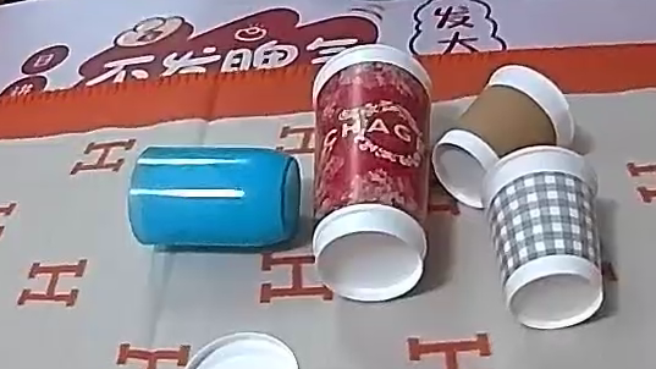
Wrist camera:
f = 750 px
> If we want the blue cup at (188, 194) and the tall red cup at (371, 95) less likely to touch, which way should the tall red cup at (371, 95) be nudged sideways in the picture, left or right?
right
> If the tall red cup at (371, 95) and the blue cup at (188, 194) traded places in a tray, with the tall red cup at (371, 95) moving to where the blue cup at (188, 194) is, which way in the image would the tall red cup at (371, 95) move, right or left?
left
